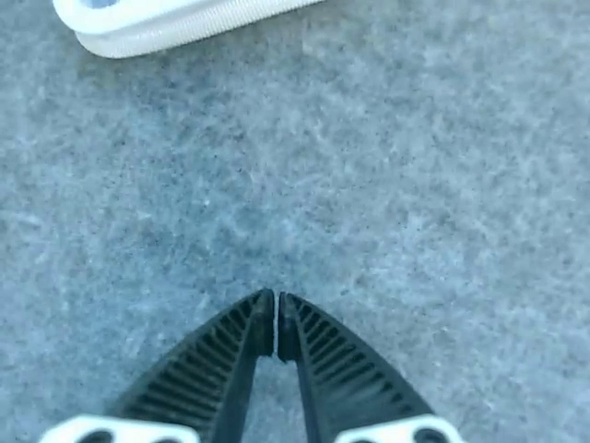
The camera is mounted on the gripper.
What is the distance between point (342, 245) and point (178, 374), measured point to point, in centimetres? 7.0
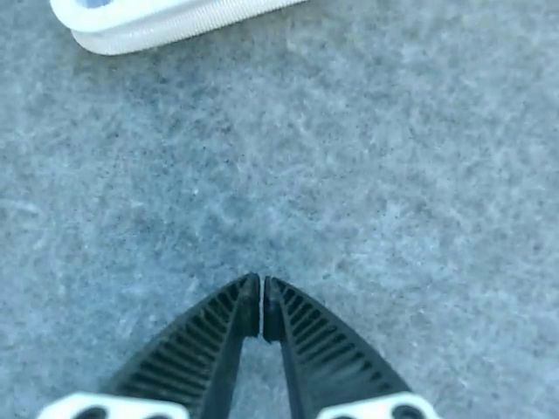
What is the distance between point (292, 133) and point (86, 230), measured point to point, in centimetres? 8.7
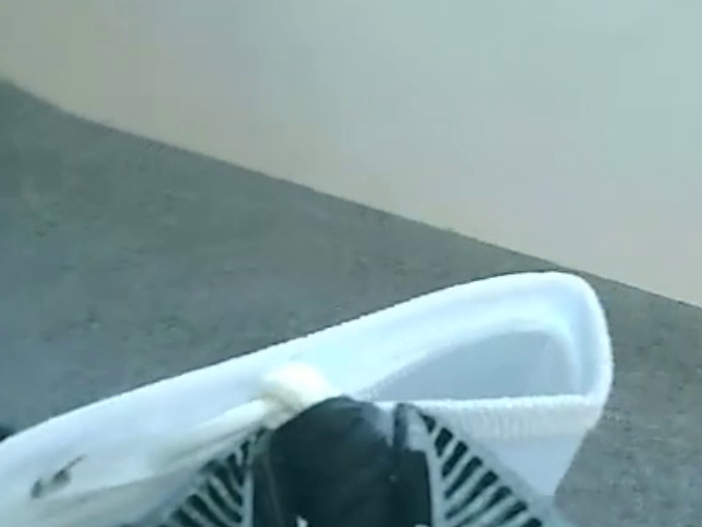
What is the distance between point (677, 325) and point (37, 394), measured point to point, in centimetres? 37.3
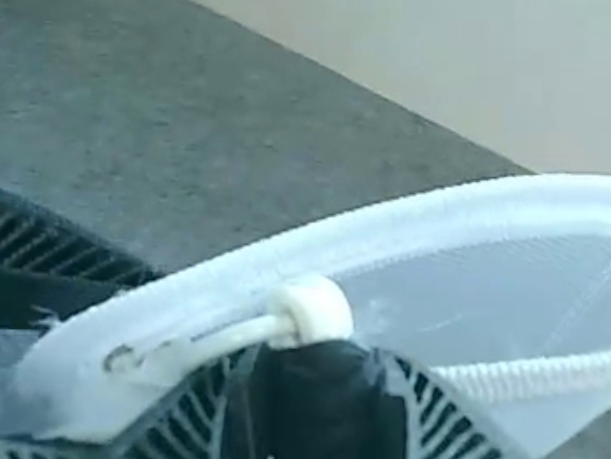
What is the distance between point (209, 172) and point (370, 379), measured point to point, in centimetres? 32.4
